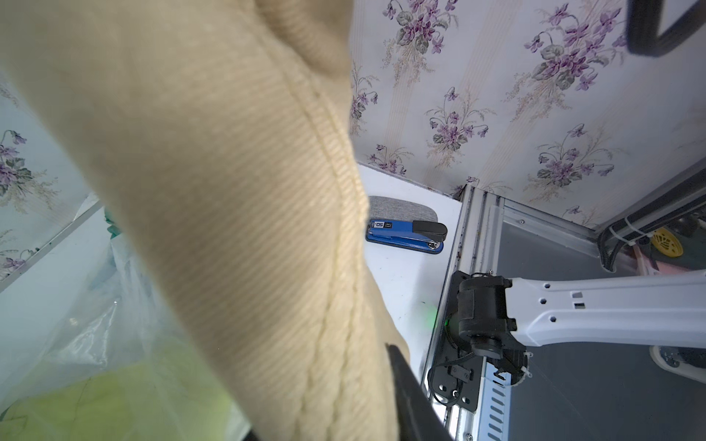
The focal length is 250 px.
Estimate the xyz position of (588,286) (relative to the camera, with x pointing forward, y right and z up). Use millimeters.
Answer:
(256, 248, -66)

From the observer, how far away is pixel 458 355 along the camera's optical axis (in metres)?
0.398

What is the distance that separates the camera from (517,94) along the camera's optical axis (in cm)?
42.9

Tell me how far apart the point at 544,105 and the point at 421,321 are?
0.408 m

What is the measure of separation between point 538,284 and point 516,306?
0.115 ft

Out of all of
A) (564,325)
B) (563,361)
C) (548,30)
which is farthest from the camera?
(563,361)

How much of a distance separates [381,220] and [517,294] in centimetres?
25.4

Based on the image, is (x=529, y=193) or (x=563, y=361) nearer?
(x=563, y=361)

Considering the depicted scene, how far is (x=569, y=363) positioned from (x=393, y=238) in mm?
344

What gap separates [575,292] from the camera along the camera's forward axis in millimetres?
260

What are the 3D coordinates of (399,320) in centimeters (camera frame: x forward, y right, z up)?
(43.4, 8.9, -16.9)

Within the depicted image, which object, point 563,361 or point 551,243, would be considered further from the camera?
point 551,243

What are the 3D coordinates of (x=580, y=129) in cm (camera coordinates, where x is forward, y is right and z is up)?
(42.6, 39.9, 14.3)

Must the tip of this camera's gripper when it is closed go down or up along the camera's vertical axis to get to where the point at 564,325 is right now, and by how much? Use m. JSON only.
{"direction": "down", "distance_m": 0.055}

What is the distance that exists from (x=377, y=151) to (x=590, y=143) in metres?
0.415

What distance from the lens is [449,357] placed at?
1.308 ft

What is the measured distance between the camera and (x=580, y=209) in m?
0.529

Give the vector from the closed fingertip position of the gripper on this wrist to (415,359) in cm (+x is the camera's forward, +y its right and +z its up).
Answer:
(31.0, 10.9, -16.7)

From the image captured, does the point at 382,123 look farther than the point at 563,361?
Yes

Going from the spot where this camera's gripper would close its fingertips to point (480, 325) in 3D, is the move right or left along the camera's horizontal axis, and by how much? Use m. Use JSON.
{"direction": "right", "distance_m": 0.163}

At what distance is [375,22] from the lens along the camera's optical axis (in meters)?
0.441

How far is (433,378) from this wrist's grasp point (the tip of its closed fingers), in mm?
367

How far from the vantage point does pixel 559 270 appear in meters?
0.499

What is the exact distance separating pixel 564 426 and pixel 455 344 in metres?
0.180

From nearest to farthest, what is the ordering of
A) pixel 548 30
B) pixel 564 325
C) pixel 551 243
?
pixel 564 325 → pixel 548 30 → pixel 551 243

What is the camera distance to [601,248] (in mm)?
521

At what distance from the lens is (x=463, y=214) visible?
0.559 meters
